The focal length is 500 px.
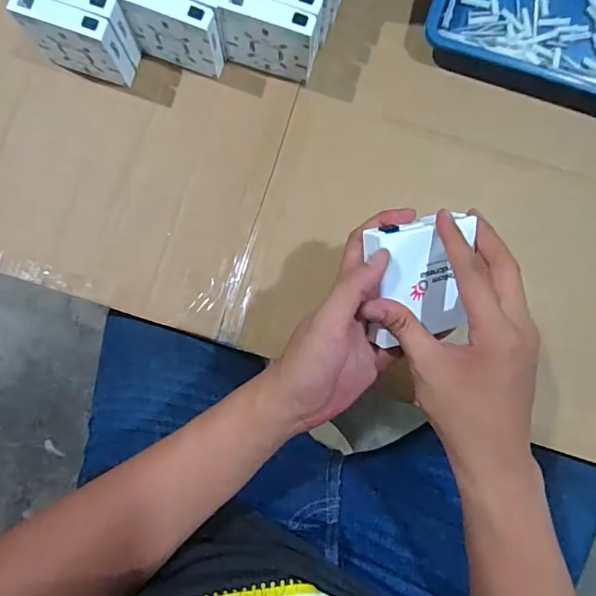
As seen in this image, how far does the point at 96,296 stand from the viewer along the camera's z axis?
0.481 meters

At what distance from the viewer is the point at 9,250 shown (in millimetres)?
495

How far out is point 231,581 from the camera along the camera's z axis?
0.346 metres

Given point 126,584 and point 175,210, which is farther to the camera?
point 175,210

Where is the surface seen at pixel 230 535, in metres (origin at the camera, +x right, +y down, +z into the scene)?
(-0.052, 0.181, 0.391)

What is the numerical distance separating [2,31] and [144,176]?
0.728ft

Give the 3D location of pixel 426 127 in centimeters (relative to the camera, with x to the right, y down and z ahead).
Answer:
(13.5, -17.9, 51.6)

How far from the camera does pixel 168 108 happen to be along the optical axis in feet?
1.654

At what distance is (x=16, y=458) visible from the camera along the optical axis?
1.184 meters

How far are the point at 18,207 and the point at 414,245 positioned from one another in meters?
0.404

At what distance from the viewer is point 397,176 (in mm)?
521

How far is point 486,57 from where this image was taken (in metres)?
0.491

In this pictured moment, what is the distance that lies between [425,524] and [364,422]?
2.408 feet

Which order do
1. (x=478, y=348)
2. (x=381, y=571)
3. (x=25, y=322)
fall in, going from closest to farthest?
(x=478, y=348), (x=381, y=571), (x=25, y=322)

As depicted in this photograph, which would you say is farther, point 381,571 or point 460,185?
point 460,185

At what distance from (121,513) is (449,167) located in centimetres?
43.6

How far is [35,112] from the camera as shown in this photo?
20.15 inches

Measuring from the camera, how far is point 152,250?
1.609ft

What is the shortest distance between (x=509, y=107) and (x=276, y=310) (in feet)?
1.041

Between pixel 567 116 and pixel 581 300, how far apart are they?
7.36 inches

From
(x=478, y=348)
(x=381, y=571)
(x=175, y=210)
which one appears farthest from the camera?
(x=175, y=210)

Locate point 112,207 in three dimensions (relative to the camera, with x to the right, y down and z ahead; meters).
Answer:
(-0.190, -0.093, 0.505)

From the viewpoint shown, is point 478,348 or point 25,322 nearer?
point 478,348
